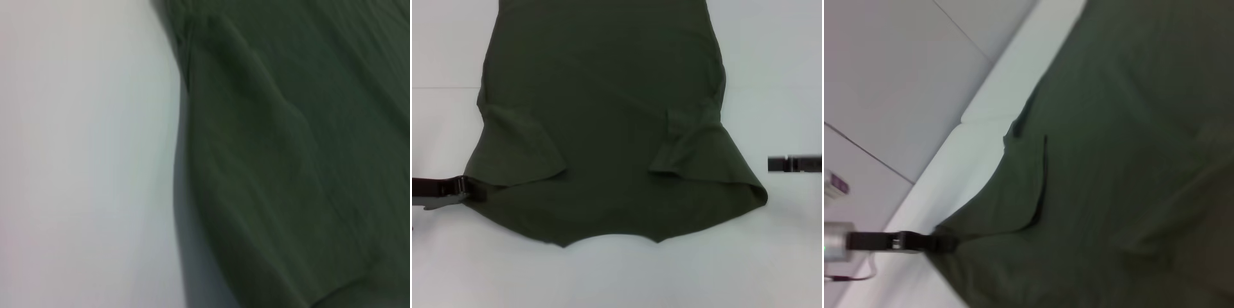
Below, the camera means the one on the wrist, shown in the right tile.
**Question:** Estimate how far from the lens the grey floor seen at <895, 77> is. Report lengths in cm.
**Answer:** 88.5

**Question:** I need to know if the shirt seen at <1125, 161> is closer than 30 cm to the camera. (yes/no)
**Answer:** No

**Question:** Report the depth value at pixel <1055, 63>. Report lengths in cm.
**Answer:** 79.4

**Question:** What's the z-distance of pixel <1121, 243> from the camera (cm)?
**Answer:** 39.8

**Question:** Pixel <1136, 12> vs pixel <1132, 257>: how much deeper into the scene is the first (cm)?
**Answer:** 32.5

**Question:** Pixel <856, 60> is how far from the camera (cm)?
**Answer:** 83.2

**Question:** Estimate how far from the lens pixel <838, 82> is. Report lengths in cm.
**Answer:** 81.1

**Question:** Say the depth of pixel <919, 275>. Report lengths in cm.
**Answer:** 64.6

